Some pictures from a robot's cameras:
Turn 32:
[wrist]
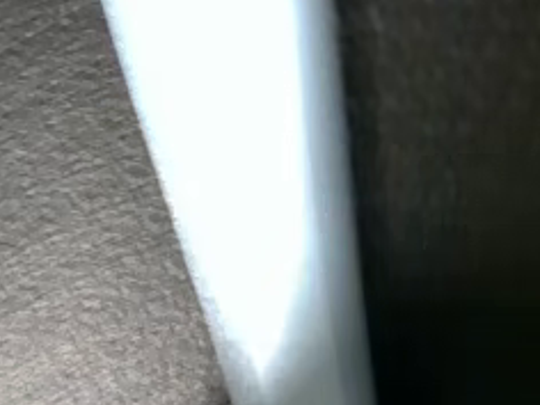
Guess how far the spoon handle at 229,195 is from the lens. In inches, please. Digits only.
3.4
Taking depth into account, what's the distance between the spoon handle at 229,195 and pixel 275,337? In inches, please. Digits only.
0.7
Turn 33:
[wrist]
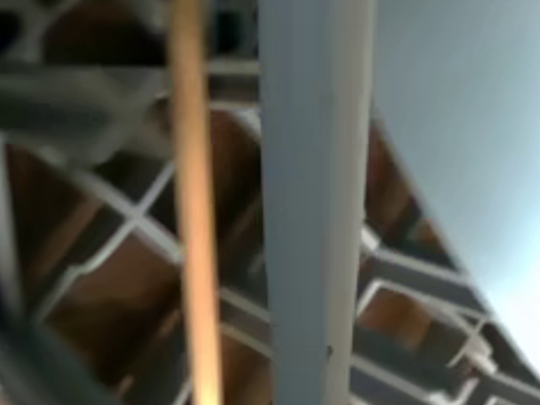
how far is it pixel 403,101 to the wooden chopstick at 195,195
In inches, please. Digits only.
2.7
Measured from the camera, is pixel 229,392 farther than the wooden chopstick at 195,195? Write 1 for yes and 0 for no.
1
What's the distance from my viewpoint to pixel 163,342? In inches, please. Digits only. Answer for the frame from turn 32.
3.6
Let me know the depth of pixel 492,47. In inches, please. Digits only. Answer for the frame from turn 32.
3.3
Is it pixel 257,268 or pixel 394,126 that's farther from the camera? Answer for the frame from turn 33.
pixel 257,268
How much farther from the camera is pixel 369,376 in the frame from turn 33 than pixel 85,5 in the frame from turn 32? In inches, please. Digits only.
1.8
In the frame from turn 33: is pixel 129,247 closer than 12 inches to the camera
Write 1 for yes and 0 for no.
1
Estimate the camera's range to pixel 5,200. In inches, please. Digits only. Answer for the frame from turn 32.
3.8
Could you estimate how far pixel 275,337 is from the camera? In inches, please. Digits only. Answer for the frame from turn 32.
3.5
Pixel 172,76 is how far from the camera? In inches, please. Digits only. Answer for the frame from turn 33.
6.5
